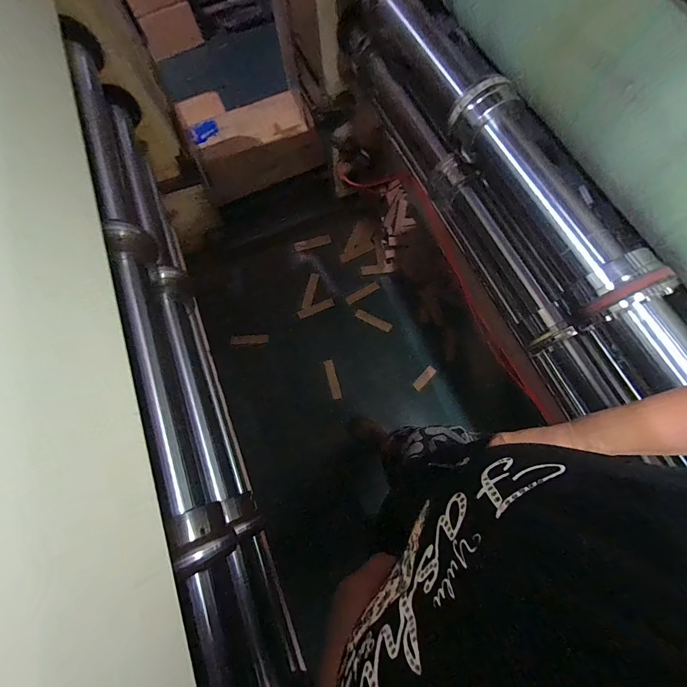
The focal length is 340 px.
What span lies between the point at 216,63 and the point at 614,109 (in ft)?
8.35

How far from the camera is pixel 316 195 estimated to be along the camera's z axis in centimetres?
148.6

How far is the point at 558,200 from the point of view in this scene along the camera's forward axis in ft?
1.82

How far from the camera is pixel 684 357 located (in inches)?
18.18

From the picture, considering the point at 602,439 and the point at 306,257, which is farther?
the point at 306,257

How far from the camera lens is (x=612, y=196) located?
0.59 metres

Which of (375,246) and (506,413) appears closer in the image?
(506,413)

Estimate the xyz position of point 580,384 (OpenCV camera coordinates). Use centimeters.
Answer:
(43.5, 7.5, 61.9)

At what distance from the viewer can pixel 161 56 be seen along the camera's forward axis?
204.4 cm

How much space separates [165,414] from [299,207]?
48.44 inches

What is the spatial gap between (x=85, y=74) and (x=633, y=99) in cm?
100.8

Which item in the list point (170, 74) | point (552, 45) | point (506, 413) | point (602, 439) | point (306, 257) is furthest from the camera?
point (170, 74)

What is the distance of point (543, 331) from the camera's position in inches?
25.34

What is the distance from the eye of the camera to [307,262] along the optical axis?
1515 mm

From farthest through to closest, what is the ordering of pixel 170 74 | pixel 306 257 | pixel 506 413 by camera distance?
pixel 170 74
pixel 306 257
pixel 506 413

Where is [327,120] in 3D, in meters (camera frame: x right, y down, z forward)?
(-0.061, -0.833, 1.255)

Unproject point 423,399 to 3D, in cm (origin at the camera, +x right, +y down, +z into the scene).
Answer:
(32.6, 22.7, 137.8)

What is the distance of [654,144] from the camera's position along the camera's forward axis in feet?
1.58

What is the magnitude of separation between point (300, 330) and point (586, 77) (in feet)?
3.94

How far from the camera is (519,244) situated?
0.69 meters

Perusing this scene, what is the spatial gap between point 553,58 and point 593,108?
0.453ft

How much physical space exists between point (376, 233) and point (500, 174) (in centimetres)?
91.6

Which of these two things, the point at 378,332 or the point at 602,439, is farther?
the point at 378,332
